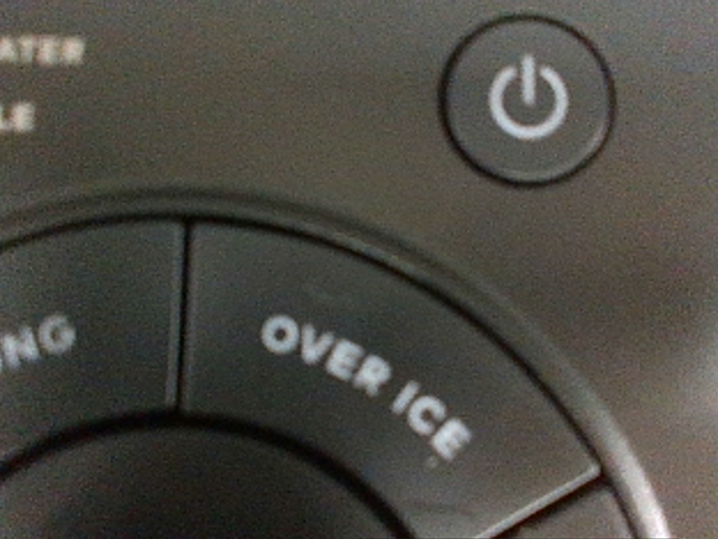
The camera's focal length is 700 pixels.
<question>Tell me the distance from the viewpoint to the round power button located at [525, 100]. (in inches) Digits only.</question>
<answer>2</answer>
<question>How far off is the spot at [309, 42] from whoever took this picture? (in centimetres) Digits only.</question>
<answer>5</answer>
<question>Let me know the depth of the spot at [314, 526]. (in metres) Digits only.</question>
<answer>0.05</answer>
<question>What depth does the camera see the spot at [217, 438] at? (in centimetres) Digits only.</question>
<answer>5</answer>
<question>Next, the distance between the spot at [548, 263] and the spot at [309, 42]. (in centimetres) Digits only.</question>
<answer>2</answer>
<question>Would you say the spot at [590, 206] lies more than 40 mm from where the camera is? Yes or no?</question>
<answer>Yes.</answer>
